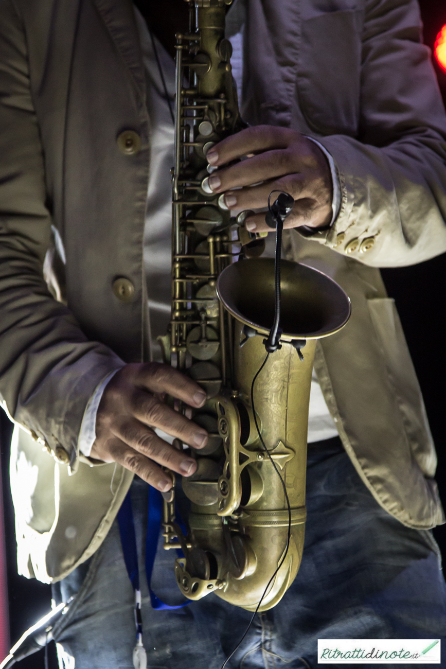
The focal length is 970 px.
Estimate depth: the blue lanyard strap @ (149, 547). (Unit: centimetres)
Roughly 98 centimeters.
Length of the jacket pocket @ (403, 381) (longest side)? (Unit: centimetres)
Roughly 19 centimeters.
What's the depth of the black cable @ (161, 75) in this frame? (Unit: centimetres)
Roughly 101 centimeters.
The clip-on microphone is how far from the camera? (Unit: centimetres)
Roughly 81 centimeters.
